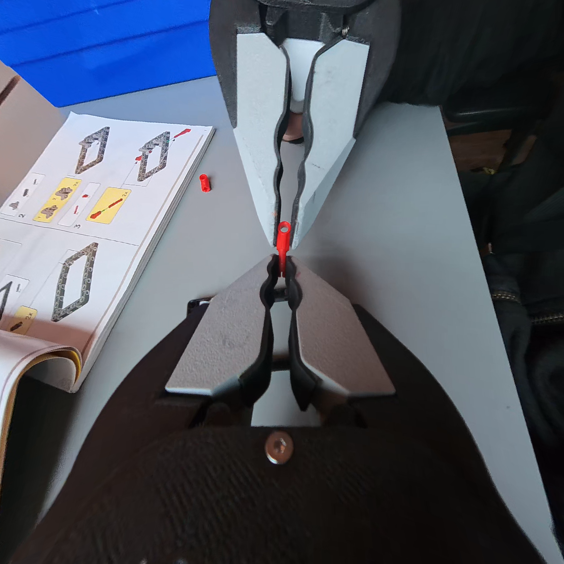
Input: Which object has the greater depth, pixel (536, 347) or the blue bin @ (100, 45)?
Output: The blue bin @ (100, 45).
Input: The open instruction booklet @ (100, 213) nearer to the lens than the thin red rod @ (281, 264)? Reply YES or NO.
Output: NO.
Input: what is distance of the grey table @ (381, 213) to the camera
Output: 19.2 centimeters.
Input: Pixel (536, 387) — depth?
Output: 14.4 centimeters.
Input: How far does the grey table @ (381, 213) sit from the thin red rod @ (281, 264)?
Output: 11.0 centimeters.
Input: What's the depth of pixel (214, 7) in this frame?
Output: 11.1 centimeters.
